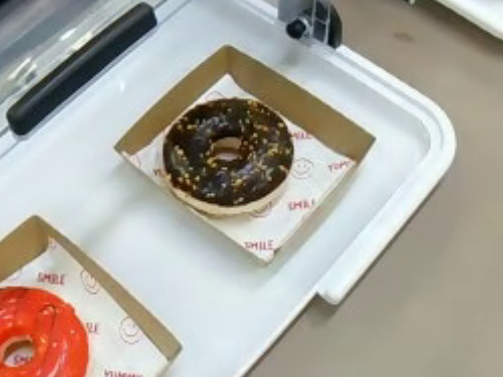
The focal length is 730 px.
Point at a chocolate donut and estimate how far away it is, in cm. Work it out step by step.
Position in the image: (226, 152)
Endpoints: (163, 157), (292, 157)
Apparent size = 292 − 163 = 129 px
Real size ≈ 9.0 cm
Depth = focal length × real size ÷ apparent size = 730 × 9.0 ÷ 129 = 50.9 cm
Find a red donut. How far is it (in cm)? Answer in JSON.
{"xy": [17, 317], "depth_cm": 44.8}
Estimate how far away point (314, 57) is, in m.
0.56
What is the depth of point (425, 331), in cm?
47.4
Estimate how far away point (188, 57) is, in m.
0.58
